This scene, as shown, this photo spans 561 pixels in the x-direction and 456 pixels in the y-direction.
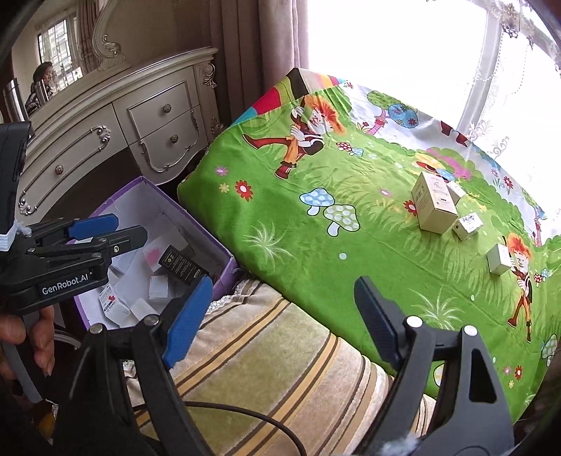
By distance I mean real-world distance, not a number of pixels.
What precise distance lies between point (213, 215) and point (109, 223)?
0.157 m

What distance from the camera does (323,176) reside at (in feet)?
1.222

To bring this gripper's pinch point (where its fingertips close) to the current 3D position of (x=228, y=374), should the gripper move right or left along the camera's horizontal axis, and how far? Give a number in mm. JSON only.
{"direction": "left", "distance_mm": 42}

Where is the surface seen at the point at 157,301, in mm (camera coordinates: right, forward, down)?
(-218, 306, 144)

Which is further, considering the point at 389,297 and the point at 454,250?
the point at 454,250

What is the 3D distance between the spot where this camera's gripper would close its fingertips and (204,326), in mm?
106

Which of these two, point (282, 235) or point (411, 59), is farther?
point (411, 59)

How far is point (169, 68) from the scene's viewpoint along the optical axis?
1.429ft

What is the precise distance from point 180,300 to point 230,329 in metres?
0.102

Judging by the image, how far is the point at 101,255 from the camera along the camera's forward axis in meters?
0.092

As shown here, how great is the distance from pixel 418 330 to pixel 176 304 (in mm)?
101

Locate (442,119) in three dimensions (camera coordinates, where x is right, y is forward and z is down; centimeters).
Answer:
(51.6, 50.7, -32.0)

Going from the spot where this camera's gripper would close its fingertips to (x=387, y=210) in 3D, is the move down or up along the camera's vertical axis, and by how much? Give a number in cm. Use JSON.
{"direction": "up", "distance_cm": 4.9}

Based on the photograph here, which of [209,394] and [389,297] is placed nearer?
[209,394]

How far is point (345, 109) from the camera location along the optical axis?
0.509 meters

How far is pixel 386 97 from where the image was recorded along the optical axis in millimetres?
541

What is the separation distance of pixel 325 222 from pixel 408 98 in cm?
57.7

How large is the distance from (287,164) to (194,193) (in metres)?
0.175

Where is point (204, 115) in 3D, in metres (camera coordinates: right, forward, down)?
(-0.280, 0.666, -0.360)

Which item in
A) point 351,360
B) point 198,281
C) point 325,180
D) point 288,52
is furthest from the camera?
point 288,52

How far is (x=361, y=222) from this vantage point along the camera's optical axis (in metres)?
0.307

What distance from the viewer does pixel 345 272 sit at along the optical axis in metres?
0.257

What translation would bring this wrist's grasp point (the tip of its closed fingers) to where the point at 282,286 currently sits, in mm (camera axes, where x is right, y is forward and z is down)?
(-3, 118, 44)

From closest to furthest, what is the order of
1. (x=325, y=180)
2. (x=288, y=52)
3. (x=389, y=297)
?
(x=389, y=297)
(x=325, y=180)
(x=288, y=52)

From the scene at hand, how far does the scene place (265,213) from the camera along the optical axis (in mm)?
314

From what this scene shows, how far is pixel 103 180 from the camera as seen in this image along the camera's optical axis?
0.473 metres

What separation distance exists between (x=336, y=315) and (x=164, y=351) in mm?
205
